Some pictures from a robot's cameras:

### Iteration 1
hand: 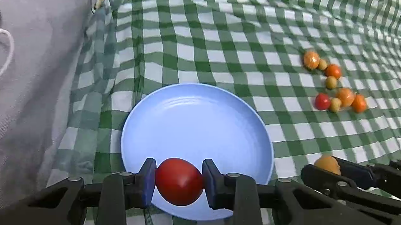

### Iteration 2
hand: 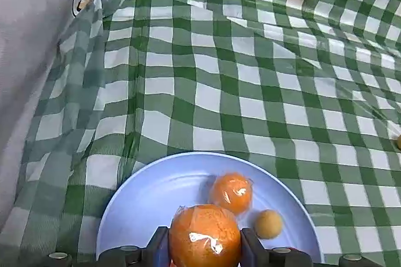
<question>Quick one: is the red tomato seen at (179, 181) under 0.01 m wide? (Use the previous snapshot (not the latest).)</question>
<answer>no</answer>
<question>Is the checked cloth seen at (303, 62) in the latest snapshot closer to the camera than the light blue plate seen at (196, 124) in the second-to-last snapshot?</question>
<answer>no</answer>
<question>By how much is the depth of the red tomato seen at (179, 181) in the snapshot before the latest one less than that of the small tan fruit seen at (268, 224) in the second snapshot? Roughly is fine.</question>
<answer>0.16 m</answer>
